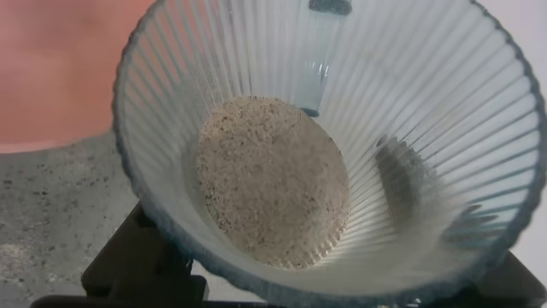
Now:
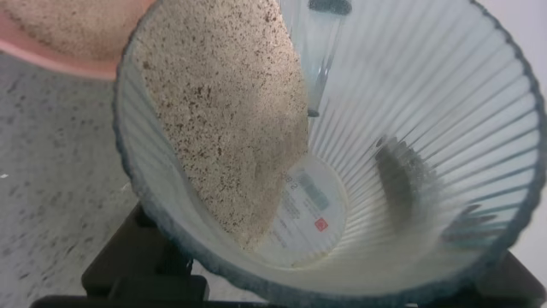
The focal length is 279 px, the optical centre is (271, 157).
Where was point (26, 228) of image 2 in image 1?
out of view
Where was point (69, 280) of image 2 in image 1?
out of view
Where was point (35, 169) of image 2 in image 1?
out of view
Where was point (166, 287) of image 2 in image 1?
on the gripper
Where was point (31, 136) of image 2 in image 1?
out of view
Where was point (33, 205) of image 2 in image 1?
out of view
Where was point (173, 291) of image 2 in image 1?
on the gripper
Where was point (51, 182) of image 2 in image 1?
out of view
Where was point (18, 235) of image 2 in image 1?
out of view
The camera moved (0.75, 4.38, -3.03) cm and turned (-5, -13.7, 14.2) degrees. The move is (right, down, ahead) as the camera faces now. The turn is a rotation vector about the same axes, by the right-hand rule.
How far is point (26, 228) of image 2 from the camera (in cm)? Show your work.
Same point in image 1: out of view, so can't triangulate
Depth ≈ 15.8 cm
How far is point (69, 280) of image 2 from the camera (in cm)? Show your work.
Same point in image 1: out of view, so can't triangulate
Depth ≈ 17.7 cm
